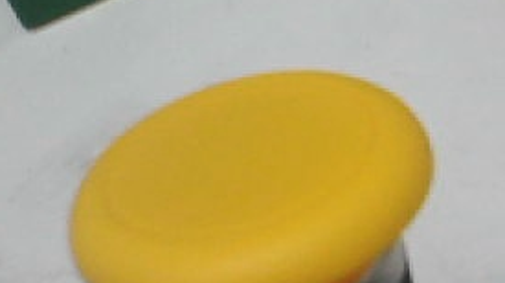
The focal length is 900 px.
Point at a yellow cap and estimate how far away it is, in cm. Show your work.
Location: (250, 199)
Edges: (78, 198), (423, 198)
Size in pixels = 423 - 78 = 345 px
Real size ≈ 3.9 cm
Depth = focal length × real size / size in pixels = 900 × 3.9 / 345 = 10.2 cm
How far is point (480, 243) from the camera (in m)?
0.209
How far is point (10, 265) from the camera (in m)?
0.218
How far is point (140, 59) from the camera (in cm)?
25.6
